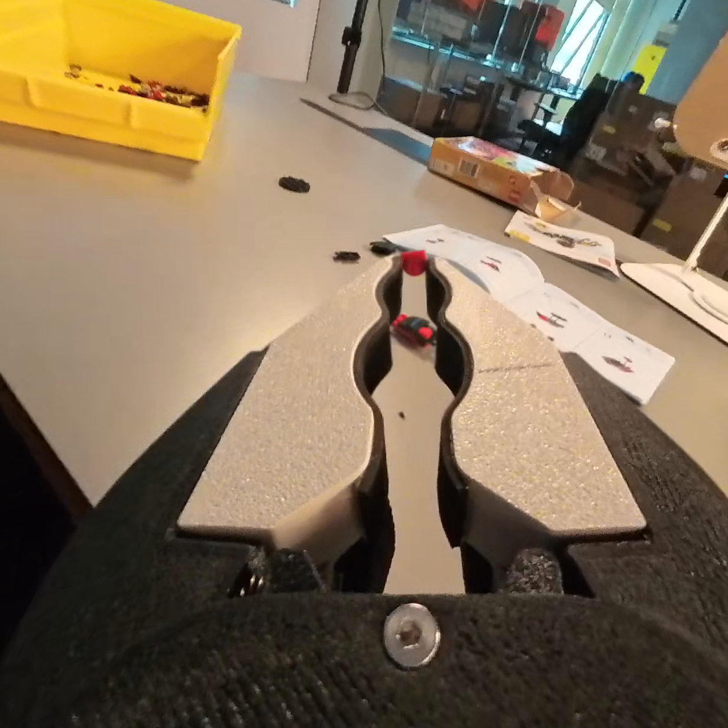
the spot at (x=548, y=144) further from lens than the spot at (x=392, y=289)
[a] Yes [b] No
-> a
Say the depth of the spot at (x=421, y=117).
[a] 743.8 cm [b] 375.7 cm [c] 189.7 cm [d] 1472.6 cm
-> b
Need the farther of the spot at (x=725, y=461) and the spot at (x=702, y=97) from the camera.
[a] the spot at (x=725, y=461) [b] the spot at (x=702, y=97)
-> b
Compare the depth of the spot at (x=162, y=364) and the spot at (x=152, y=455). Which is farther?
[a] the spot at (x=152, y=455) [b] the spot at (x=162, y=364)
-> b
how far the spot at (x=725, y=461) from the spot at (x=548, y=144)
[a] 452.8 cm [b] 655.9 cm
-> a
Distance from the spot at (x=162, y=364) to the spot at (x=702, y=97)?
[a] 60.1 cm [b] 29.1 cm
-> a
Please compute the straight-line distance between the spot at (x=392, y=289) and the spot at (x=421, y=117).
[a] 230.6 cm [b] 423.7 cm
-> b
